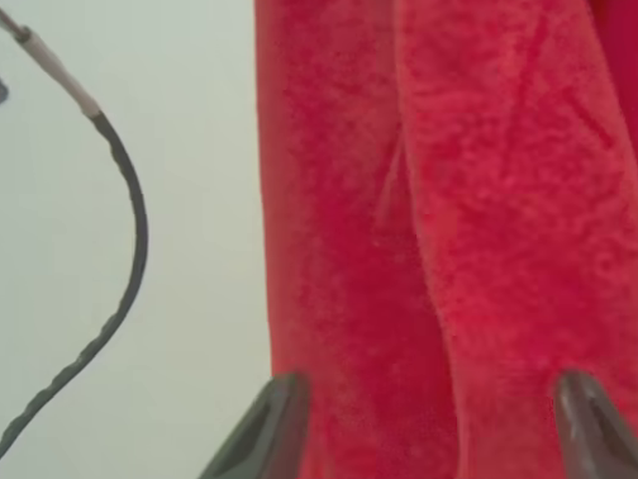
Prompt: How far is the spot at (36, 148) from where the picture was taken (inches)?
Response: 27.4 in

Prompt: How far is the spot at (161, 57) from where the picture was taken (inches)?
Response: 28.7 in

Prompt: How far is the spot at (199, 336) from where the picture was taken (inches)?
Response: 30.1 in

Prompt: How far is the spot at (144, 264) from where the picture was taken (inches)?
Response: 29.5 in

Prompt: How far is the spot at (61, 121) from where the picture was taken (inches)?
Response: 27.3 in

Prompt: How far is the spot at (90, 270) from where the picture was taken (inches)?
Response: 28.9 in

